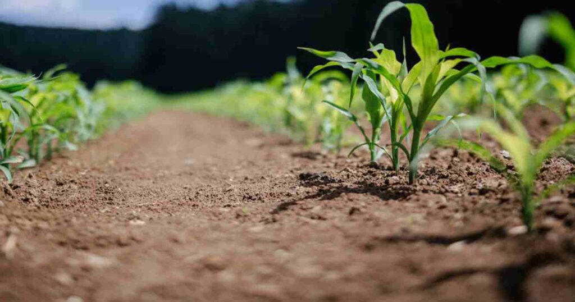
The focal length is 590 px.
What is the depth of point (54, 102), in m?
1.127
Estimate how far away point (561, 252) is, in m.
0.534
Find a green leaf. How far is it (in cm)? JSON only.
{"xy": [329, 55], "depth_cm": 73.9}
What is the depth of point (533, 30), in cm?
49.5
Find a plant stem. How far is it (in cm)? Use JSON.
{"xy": [414, 155], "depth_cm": 79.1}
